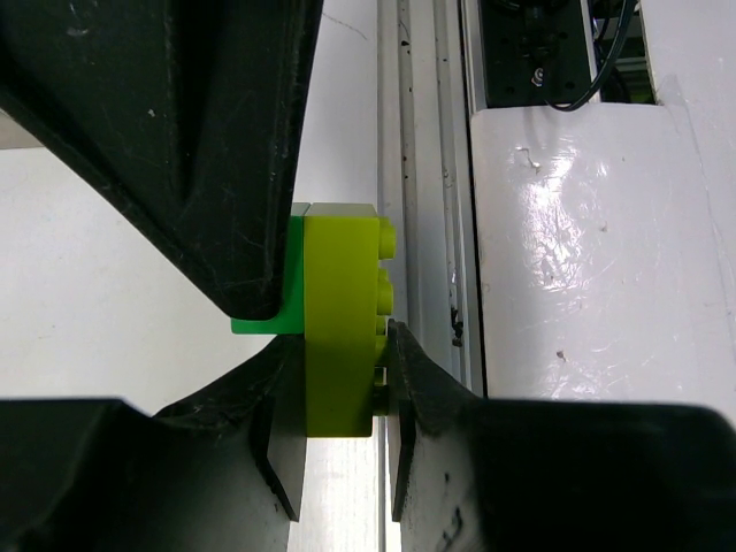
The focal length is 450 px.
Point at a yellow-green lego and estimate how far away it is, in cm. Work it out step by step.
Pixel: (349, 293)
Edges: (349, 204), (349, 436)
Apparent size = 436 - 204 = 232 px
Physical size ≈ 6.7 cm
Distance = focal length × physical size / apparent size = 450 × 6.7 / 232 = 13.0 cm
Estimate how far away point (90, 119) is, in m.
0.085
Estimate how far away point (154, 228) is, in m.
0.096
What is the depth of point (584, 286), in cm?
28.4
